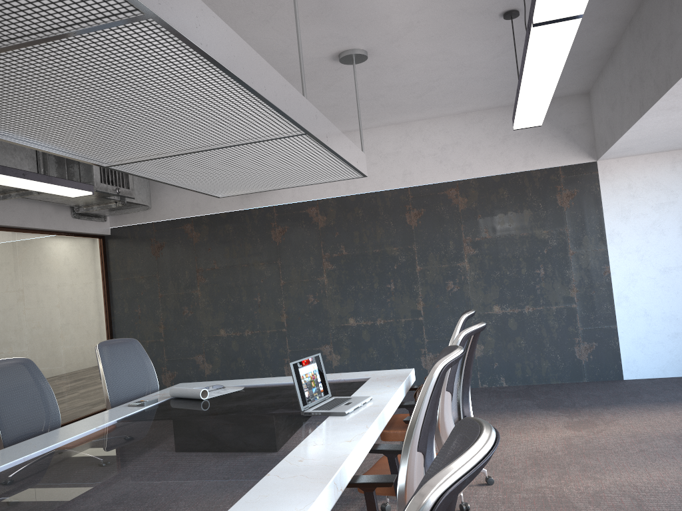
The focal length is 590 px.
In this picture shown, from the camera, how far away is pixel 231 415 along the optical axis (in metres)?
3.30

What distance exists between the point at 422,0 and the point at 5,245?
5340 mm

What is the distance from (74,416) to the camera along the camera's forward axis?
7.49 metres

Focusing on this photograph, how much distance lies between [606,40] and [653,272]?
111 inches

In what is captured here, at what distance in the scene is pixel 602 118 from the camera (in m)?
6.34

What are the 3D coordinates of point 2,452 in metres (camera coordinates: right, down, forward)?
(-1.68, 0.98, 2.94)

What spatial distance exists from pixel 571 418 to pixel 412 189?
3294 mm

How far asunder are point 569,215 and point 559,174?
1.63 feet

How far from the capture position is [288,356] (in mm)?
7733

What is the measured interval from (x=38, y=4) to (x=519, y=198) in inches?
242

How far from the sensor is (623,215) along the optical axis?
22.3 ft

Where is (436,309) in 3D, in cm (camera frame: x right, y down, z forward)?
(118, 67, 728)

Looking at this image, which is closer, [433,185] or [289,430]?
[289,430]

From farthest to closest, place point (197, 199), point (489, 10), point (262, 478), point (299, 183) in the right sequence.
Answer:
point (197, 199) → point (299, 183) → point (489, 10) → point (262, 478)

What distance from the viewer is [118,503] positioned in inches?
79.6

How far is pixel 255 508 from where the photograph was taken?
72.4 inches

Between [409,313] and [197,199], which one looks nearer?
[409,313]

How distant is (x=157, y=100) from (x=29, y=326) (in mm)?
5355

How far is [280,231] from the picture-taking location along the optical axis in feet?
25.6

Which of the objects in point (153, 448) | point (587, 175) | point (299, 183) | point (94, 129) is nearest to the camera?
point (153, 448)

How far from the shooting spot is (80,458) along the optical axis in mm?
2691

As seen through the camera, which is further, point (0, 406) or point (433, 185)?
point (433, 185)

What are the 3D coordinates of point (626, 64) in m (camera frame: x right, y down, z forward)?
(2.50, -1.67, 5.17)
